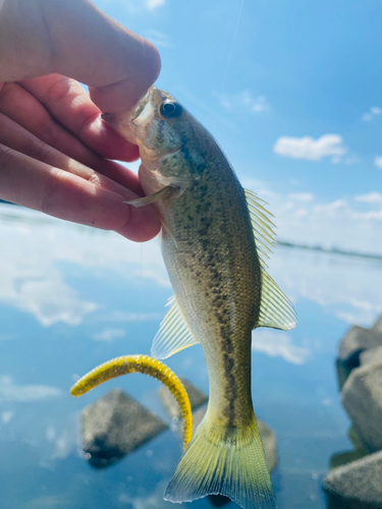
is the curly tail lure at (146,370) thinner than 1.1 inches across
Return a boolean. True
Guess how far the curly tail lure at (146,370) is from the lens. 8.8 inches.
